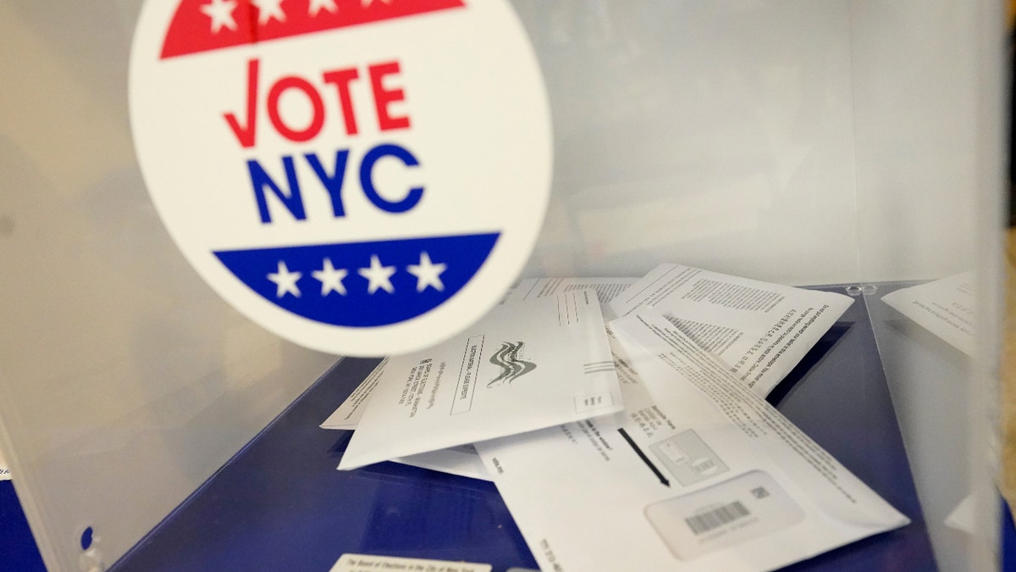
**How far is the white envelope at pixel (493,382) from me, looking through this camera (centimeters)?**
55.6cm

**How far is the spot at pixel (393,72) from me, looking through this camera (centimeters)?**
37.7cm

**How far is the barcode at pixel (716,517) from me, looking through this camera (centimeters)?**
43.7cm

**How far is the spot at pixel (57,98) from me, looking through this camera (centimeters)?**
49.2cm

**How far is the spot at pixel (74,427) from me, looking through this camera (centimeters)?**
50.2cm

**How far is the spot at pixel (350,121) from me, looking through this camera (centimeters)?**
38.9cm

